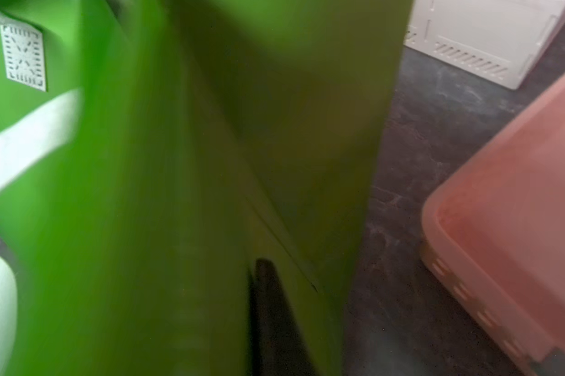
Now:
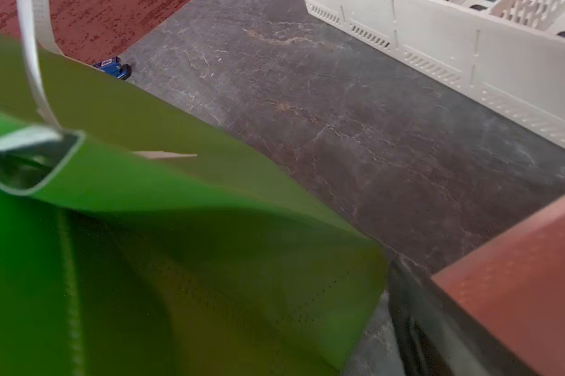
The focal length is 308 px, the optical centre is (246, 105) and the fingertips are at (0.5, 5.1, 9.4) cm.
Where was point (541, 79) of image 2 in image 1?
[487, 23]
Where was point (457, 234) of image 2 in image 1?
[430, 165]
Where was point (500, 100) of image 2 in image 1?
[450, 50]
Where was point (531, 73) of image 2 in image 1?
[479, 19]
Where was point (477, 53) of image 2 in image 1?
[433, 7]
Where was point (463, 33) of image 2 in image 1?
out of view
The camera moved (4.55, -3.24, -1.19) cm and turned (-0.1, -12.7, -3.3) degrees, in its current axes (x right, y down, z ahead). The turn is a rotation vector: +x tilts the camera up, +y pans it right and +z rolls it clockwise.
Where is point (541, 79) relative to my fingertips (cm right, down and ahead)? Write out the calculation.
Match in image 1: (487, 23)
Lens distortion: small
With the camera's turn undone = (487, 23) rotated by (0.1, 12.7, 3.3) degrees = (629, 22)
Disparity in x = 629 - 541 = 88 px
Pixels from centre = 629 - 246 = 383 px
Depth = (focal length × move right - pixels from centre × move ahead) / disparity = (308 × 4.55 - 383 × (-1.19)) / 88 = (1401.4 - (-455.77)) / 88 = 1857.17 / 88 = 21.1 cm
Right of the camera ≈ 20.3 cm
Down from the camera ≈ -1.6 cm
From the fingertips = (right, down, depth) - fingertips = (20.3, -1.6, 21.1) - (0.5, 5.1, 9.4) = (19.8, -6.7, 11.7) cm
If I closed now, would that point be between the fingertips? no
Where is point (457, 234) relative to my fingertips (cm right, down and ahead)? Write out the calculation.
Match in image 1: (430, 165)
Lens distortion: small
With the camera's turn undone = (430, 165) rotated by (0.1, 12.7, 3.3) degrees = (534, 190)
Disparity in x = 534 - 457 = 77 px
Pixels from centre = 534 - 246 = 288 px
Depth = (focal length × move right - pixels from centre × move ahead) / disparity = (308 × 4.55 - 288 × (-1.19)) / 77 = (1401.4 - (-342.72)) / 77 = 1744.12 / 77 = 22.7 cm
Right of the camera ≈ 15.6 cm
Down from the camera ≈ 8.9 cm
From the fingertips = (right, down, depth) - fingertips = (15.6, 8.9, 22.7) - (0.5, 5.1, 9.4) = (15.1, 3.8, 13.3) cm
If I closed now, would that point be between the fingertips? no
